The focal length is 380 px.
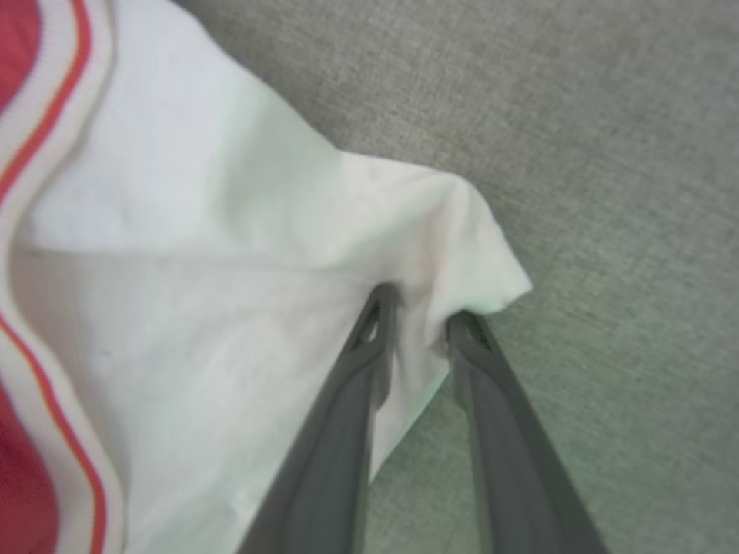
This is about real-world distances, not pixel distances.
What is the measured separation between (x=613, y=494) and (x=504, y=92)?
0.363 feet

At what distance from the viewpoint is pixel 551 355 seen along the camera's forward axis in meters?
0.090

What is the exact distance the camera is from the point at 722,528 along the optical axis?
9.6cm

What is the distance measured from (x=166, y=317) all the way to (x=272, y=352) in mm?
27

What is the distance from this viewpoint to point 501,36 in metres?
0.077

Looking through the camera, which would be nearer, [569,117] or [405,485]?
[569,117]

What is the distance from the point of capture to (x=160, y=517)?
0.109 m

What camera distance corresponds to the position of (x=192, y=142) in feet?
0.271

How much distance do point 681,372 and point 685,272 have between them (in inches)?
1.05

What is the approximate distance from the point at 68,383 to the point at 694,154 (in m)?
0.161

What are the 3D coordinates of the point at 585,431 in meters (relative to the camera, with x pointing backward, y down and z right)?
(-0.093, 0.041, 0.057)

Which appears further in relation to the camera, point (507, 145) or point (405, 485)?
point (405, 485)

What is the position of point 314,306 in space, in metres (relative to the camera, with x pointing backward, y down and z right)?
(-0.093, 0.007, -0.013)

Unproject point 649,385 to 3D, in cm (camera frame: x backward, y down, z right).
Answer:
(-8.9, 2.8, 7.2)

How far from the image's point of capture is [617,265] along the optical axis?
8.3 cm

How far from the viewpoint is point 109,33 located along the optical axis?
8.4 cm

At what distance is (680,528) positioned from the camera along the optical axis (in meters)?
0.098

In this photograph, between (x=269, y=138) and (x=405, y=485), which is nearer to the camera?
(x=269, y=138)

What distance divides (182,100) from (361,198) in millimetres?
43

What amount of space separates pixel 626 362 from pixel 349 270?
7.4 cm

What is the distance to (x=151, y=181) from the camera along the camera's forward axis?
0.086m
